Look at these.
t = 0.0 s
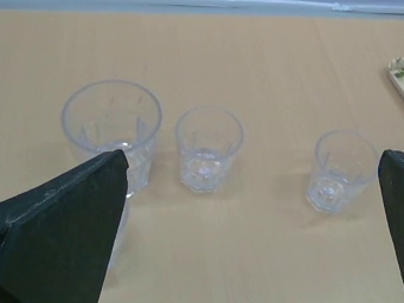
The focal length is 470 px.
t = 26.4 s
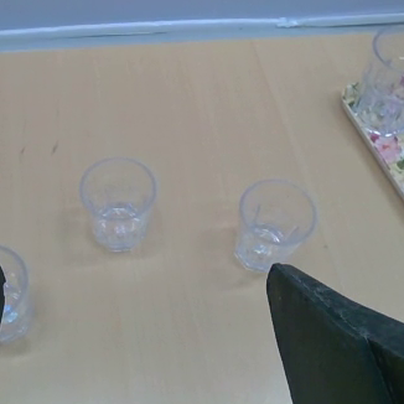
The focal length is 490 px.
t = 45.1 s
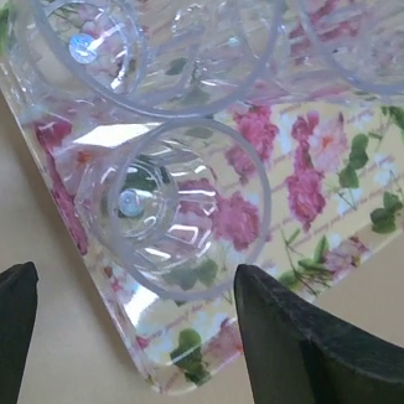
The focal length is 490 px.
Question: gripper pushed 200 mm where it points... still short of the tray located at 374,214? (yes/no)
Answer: No

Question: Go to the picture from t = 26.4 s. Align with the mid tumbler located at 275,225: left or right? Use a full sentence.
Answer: The lateral correction needed for the mid tumbler located at 275,225 is to the right.

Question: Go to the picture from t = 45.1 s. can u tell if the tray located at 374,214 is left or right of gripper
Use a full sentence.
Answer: To center on the tray located at 374,214, the arm must translate right.

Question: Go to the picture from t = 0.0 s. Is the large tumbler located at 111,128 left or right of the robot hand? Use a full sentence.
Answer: To line up with the large tumbler located at 111,128, the gripper must shift left.

